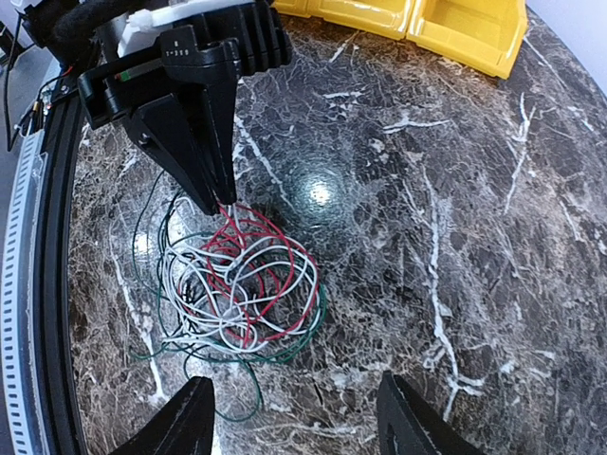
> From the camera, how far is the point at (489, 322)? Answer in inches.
8.6
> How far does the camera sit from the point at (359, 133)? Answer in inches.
11.4
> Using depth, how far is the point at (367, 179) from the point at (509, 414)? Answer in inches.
9.2
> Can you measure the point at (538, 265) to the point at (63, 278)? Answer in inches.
17.9
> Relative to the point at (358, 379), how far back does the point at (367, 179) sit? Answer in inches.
2.2
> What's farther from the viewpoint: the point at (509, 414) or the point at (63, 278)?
point at (63, 278)
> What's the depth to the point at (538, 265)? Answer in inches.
9.0
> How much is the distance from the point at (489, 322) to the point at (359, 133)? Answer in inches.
7.9
